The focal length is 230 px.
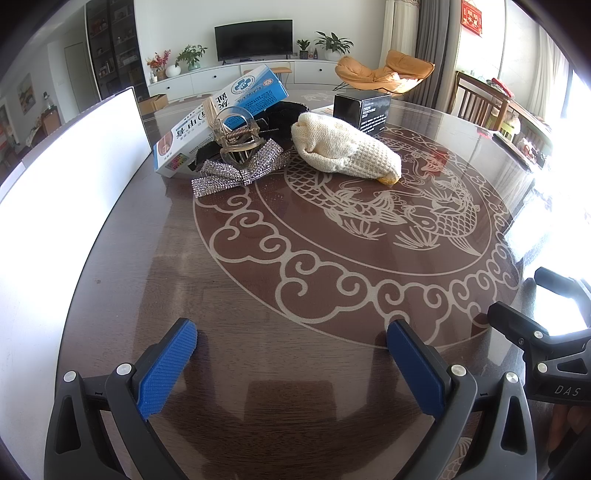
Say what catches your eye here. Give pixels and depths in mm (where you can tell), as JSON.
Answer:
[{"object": "cream knitted glove", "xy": [343, 147], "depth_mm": 159}, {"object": "blue-and-white box", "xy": [191, 134], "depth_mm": 166}, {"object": "brown glass tabletop", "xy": [295, 295]}, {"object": "black box", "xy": [362, 109], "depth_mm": 183}, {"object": "rhinestone bow", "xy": [242, 174], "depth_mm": 165}, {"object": "white bin wall", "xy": [70, 173]}]

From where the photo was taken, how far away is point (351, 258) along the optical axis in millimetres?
139

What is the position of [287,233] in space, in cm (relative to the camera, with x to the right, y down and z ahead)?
(-0.1, -1.5, 15.1)

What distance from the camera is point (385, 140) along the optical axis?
246mm

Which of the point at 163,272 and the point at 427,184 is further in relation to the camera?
the point at 427,184

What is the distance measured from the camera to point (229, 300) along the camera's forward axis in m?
0.12

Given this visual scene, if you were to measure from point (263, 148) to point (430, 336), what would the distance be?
0.17 meters

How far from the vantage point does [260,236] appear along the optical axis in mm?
150

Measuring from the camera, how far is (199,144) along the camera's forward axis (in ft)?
0.57

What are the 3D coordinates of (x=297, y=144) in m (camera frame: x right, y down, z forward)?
(0.006, -0.087, 0.160)

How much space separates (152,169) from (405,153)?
299 millimetres

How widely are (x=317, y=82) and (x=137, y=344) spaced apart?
2838 millimetres

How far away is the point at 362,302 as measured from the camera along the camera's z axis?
12.1cm

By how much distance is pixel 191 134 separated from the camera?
0.546 feet

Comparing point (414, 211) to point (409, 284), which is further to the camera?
point (414, 211)

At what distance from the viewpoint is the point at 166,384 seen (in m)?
0.07

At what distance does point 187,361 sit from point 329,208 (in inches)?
5.41

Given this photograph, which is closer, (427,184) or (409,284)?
(409,284)
